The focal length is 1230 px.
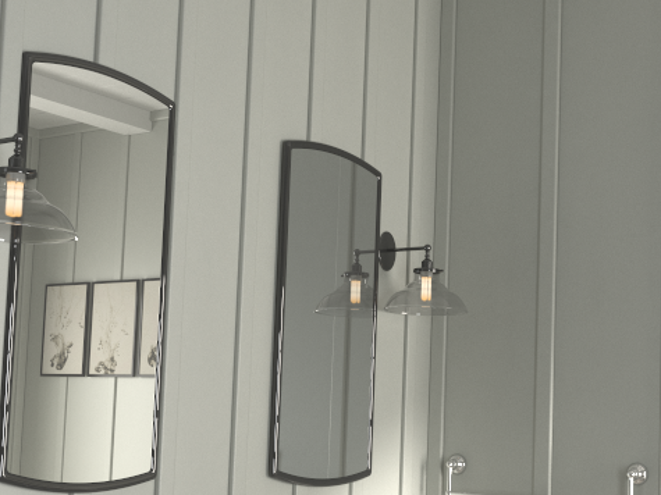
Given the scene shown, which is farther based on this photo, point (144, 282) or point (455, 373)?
point (455, 373)

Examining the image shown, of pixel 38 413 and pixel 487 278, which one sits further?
pixel 487 278

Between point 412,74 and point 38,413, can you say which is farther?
point 412,74

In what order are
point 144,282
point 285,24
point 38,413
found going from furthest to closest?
point 285,24, point 144,282, point 38,413

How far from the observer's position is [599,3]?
3.45 metres

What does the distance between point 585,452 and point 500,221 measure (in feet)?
2.31

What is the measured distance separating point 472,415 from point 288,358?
719 mm

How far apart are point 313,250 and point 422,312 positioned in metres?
0.46

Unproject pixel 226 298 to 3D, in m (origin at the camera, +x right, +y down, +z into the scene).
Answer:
(-0.24, 0.12, 2.88)

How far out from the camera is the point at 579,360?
332 cm

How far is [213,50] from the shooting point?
2.90 metres

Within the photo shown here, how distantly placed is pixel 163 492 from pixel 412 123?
4.64 ft

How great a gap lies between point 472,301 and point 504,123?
523mm

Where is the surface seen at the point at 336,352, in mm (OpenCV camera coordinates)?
(15, 274, 3189)

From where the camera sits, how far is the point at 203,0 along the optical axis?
2883mm

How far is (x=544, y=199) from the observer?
344 centimetres

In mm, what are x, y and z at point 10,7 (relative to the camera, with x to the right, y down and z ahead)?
(-615, -460, 2412)

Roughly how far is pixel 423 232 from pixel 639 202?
641 mm

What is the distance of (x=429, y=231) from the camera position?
11.9ft

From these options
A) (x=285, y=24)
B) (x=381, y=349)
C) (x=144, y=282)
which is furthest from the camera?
(x=381, y=349)

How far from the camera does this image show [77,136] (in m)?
2.52

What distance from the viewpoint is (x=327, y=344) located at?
3.16m

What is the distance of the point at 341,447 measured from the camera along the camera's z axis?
10.4 ft
